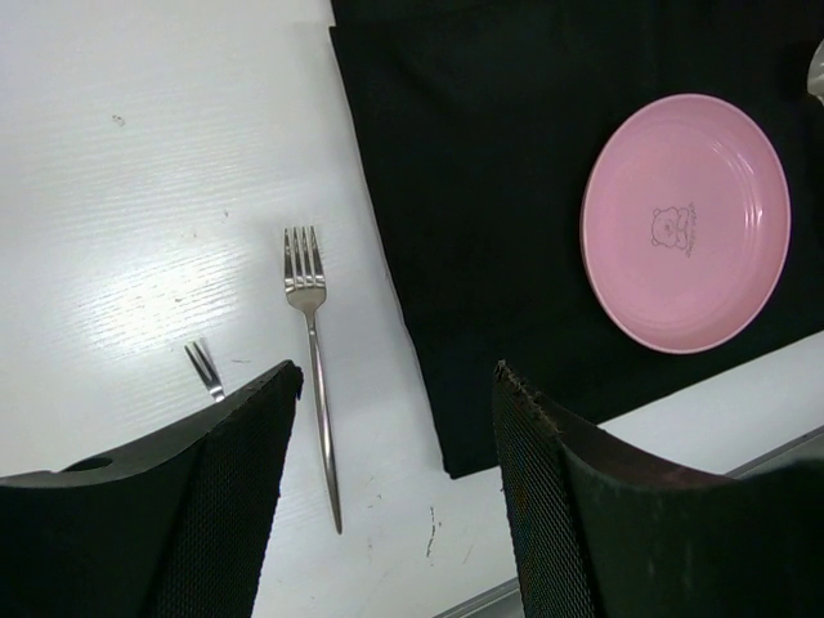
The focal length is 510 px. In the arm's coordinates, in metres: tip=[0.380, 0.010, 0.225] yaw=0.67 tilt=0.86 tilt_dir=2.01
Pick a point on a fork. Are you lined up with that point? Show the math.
Fork: at (304, 280)
Going straight down, the gripper lands at: (326, 322)
Offset right in the picture ≈ -0.015 m
Offset up in the picture ≈ 0.029 m
Picture right, in the arm's axes = (cos(yaw), sin(yaw)) = (cos(0.67), sin(0.67)) = (0.784, 0.621)
Picture up, in the arm's axes = (-sin(yaw), cos(yaw)) = (-0.621, 0.784)
Move = offset right · picture right + offset up · picture up = -0.015 · (0.784, 0.621) + 0.029 · (-0.621, 0.784) = (-0.030, 0.013) m
New position = tip + move = (0.380, 0.010) + (-0.030, 0.013) = (0.350, 0.023) m
Distance to move = √((-0.030)² + 0.013²) = 0.033 m
Lined up (within 0.02 m)? 0.033 ≥ 0.02, so no
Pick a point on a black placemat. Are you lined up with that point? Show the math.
Black placemat: at (487, 106)
Going straight down, the gripper lands at: (326, 322)
Offset right in the picture ≈ 0.112 m
Offset up in the picture ≈ 0.155 m
Picture right, in the arm's axes = (cos(yaw), sin(yaw)) = (cos(0.67), sin(0.67)) = (0.784, 0.621)
Picture up, in the arm's axes = (-sin(yaw), cos(yaw)) = (-0.621, 0.784)
Move = offset right · picture right + offset up · picture up = 0.112 · (0.784, 0.621) + 0.155 · (-0.621, 0.784) = (-0.008, 0.191) m
New position = tip + move = (0.380, 0.010) + (-0.008, 0.191) = (0.372, 0.201) m
Distance to move = √((-0.008)² + 0.191²) = 0.191 m
Lined up (within 0.02 m)? 0.191 ≥ 0.02, so no
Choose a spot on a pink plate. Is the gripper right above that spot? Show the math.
Pink plate: at (685, 218)
Going straight down, the gripper lands at: (326, 322)
Offset right in the picture ≈ 0.294 m
Offset up in the picture ≈ 0.084 m
Picture right, in the arm's axes = (cos(yaw), sin(yaw)) = (cos(0.67), sin(0.67)) = (0.784, 0.621)
Picture up, in the arm's axes = (-sin(yaw), cos(yaw)) = (-0.621, 0.784)
Move = offset right · picture right + offset up · picture up = 0.294 · (0.784, 0.621) + 0.084 · (-0.621, 0.784) = (0.178, 0.248) m
New position = tip + move = (0.380, 0.010) + (0.178, 0.248) = (0.558, 0.258) m
Distance to move = √(0.178² + 0.248²) = 0.305 m
Lined up (within 0.02 m)? 0.305 ≥ 0.02, so no
